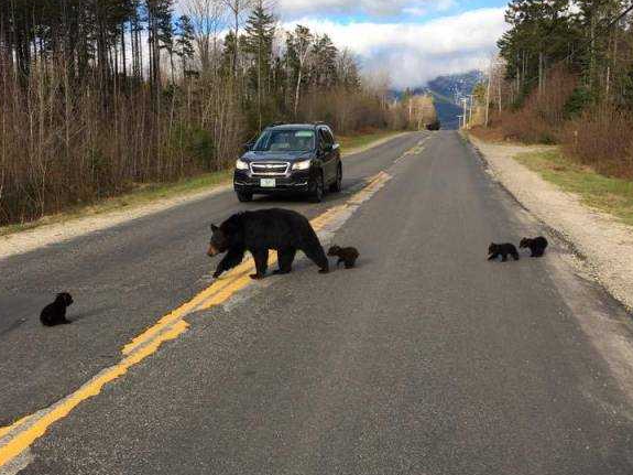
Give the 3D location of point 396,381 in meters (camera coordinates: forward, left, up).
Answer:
(4.55, -0.60, -1.08)

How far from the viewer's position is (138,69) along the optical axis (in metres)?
45.9

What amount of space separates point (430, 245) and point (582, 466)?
647 cm

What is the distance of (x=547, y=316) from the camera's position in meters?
6.30

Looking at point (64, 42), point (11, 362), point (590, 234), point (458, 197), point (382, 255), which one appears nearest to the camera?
point (11, 362)

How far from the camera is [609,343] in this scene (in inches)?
220

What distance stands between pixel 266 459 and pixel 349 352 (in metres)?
1.82

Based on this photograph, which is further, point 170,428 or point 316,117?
point 316,117

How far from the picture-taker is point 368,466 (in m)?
3.39

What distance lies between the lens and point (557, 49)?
219 ft

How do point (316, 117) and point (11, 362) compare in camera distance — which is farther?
point (316, 117)

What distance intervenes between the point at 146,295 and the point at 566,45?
6900 cm

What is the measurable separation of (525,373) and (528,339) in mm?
841

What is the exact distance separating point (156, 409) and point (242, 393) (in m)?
0.61

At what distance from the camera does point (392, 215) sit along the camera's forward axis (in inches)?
505

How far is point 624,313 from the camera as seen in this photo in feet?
21.5

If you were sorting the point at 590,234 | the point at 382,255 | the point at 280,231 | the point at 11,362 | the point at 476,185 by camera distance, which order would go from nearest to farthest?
the point at 11,362
the point at 280,231
the point at 382,255
the point at 590,234
the point at 476,185

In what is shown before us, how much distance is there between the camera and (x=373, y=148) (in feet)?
155

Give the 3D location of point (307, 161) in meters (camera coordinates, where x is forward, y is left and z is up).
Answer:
(14.31, 0.21, 1.77)

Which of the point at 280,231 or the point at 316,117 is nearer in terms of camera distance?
the point at 280,231

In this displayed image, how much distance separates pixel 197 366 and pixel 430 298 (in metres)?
3.04

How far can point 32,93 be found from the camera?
15.2 meters

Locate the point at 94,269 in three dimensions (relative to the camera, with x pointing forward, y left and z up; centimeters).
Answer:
(824, 306, -44)
